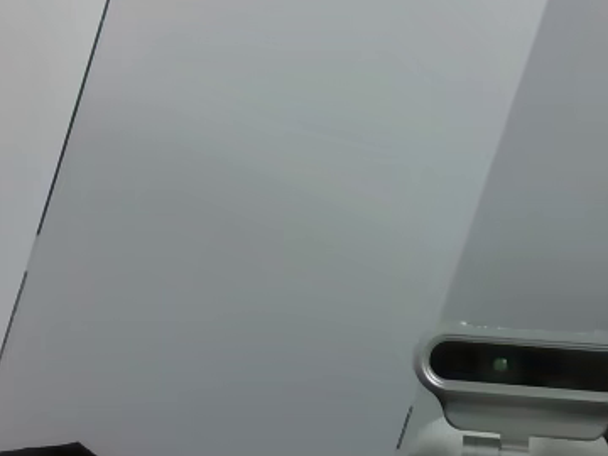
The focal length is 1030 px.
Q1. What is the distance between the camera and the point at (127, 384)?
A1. 92 cm

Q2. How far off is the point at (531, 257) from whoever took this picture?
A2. 105 cm

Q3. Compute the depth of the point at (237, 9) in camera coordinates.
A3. 91 cm

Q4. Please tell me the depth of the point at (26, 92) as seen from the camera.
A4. 84 cm

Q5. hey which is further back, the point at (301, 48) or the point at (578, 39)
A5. The point at (578, 39)

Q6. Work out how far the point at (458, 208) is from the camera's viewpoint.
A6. 95 cm

